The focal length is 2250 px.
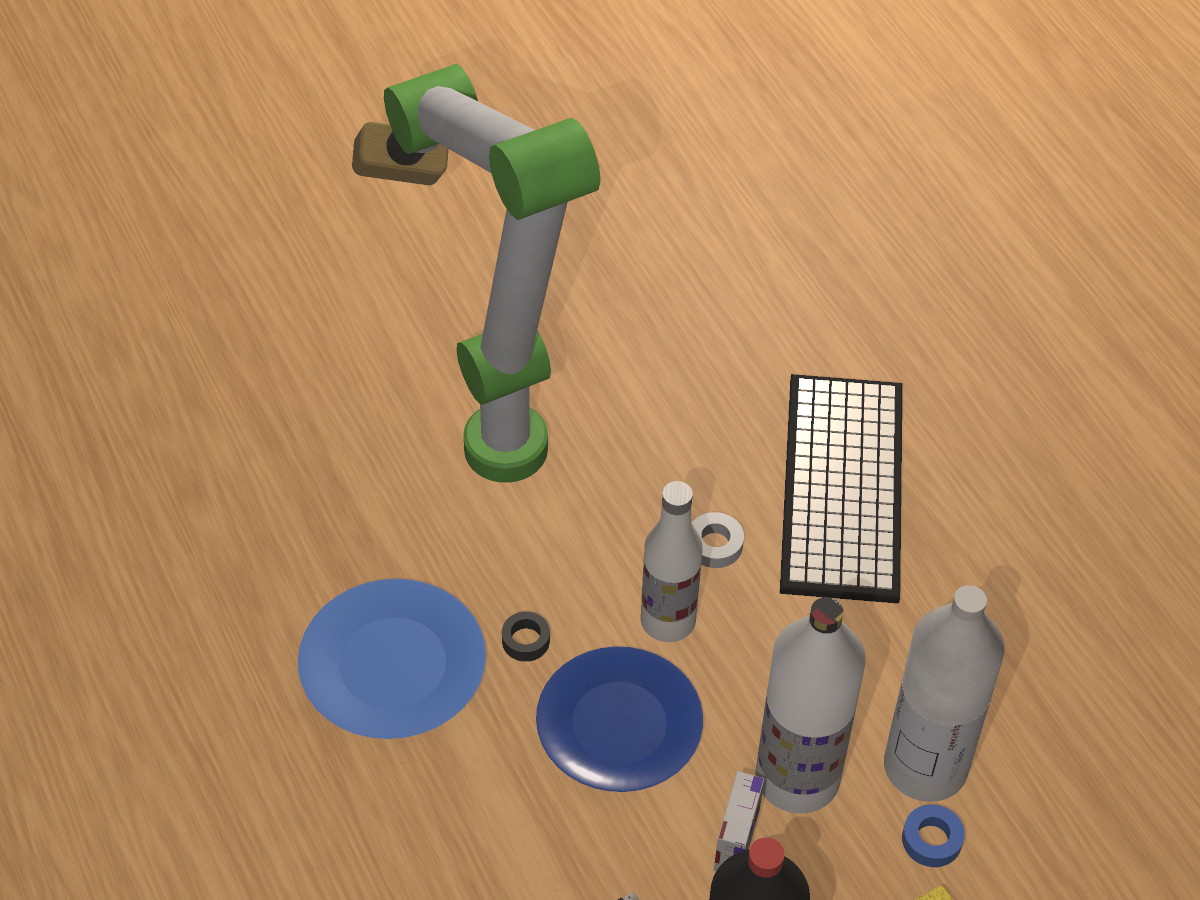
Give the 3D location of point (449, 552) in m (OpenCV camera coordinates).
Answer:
(-0.166, 0.113, 2.481)

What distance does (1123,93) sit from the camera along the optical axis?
115.52 inches

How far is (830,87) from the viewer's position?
115.44 inches

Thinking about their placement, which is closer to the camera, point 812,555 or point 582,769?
point 582,769

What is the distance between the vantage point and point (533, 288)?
223.1cm

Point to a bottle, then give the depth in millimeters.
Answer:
(944,698), 2145 millimeters

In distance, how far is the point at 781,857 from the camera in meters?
1.921

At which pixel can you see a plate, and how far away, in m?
(391, 658), 2.393 m

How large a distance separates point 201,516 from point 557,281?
527 millimetres

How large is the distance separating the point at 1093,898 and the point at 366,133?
43.99 inches

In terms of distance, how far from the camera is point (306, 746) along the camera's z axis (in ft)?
7.651

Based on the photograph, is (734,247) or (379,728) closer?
(379,728)

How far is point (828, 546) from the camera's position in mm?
2474

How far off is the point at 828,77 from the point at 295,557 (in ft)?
3.259

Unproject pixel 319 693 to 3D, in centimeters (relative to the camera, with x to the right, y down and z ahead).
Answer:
(-29.3, 25.5, 235.5)

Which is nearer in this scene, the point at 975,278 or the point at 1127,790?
the point at 1127,790

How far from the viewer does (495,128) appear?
213.6cm

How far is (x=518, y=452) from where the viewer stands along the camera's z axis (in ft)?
8.275

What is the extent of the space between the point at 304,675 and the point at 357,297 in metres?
0.538
